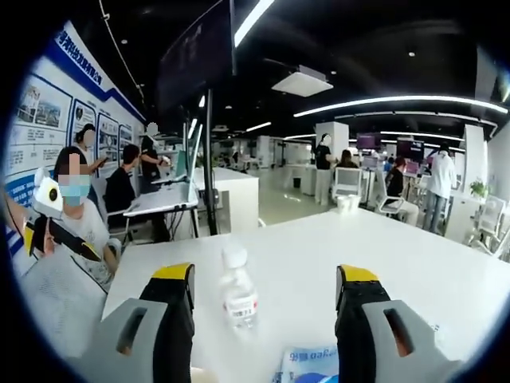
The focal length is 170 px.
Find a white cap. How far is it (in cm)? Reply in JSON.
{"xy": [234, 254], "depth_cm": 19.8}
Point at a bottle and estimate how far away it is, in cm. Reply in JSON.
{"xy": [240, 293], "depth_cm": 19.8}
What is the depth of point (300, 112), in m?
4.865
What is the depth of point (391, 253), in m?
0.425
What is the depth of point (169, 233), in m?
1.571
